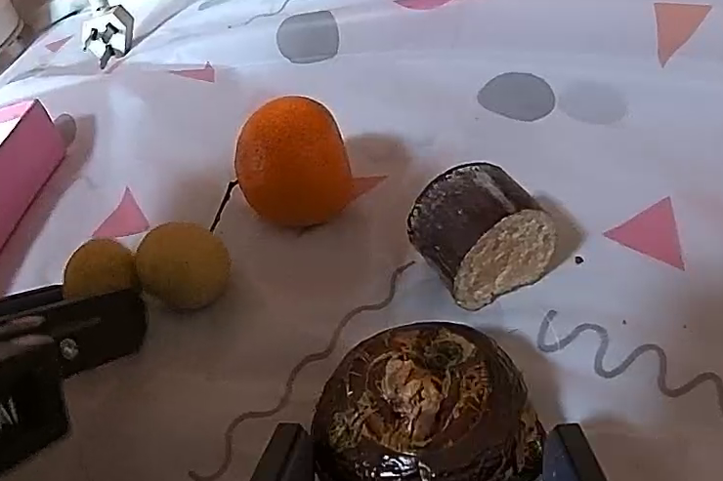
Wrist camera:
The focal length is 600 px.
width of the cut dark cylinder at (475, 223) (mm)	31
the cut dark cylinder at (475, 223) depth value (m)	0.15
